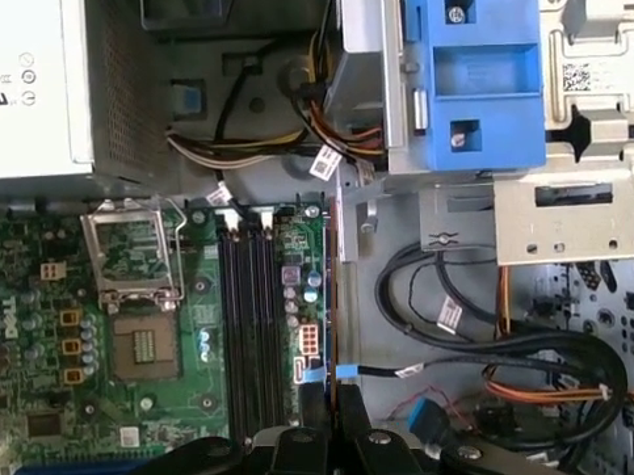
> Depth to point (599, 330), please.
approximately 0.303m
> Check: point (450, 134) nearer than 0.3m to camera? Return a boolean.
true
> Which of these is closer to the viewer: point (516, 469) or point (209, 319)?
point (516, 469)
> Which is nearer to us in this shot, point (520, 100) or point (391, 415)?
point (520, 100)
> In the actual world, point (520, 100) is how far from point (209, 319)?
approximately 0.226m
> Tell me the distance between the camera and point (303, 155).
approximately 0.327m
